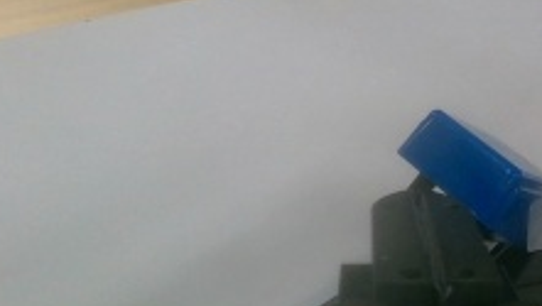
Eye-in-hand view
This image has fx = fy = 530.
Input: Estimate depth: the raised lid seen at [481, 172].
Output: Roughly 10.6 centimetres from the viewpoint.
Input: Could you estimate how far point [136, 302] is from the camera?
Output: The depth is 18.3 centimetres.
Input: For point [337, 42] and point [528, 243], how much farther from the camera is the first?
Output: Estimated 21.6 centimetres.
